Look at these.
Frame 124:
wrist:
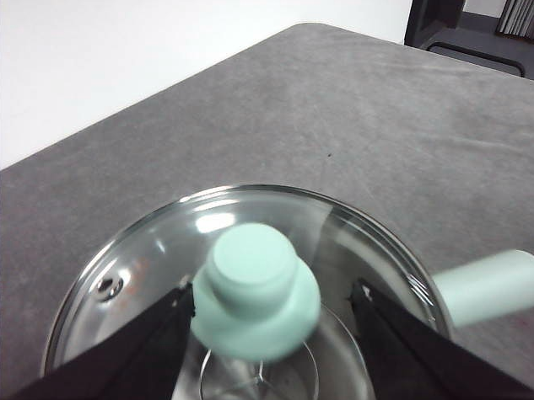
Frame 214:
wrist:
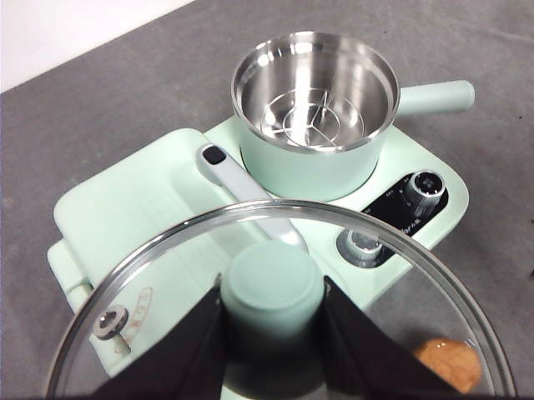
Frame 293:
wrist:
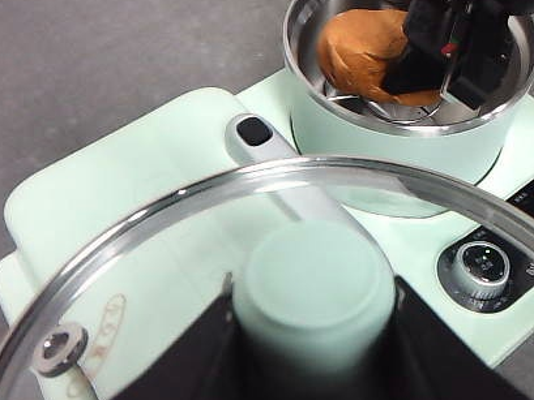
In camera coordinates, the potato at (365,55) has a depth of 366 mm.
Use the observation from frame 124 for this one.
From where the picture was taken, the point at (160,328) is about 93 mm away.
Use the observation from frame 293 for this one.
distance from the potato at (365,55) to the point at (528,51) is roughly 98 mm
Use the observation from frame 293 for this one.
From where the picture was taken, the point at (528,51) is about 338 mm away.
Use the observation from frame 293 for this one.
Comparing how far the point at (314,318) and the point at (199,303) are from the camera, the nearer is the point at (314,318).
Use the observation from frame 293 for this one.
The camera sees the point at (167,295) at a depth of 333 mm.
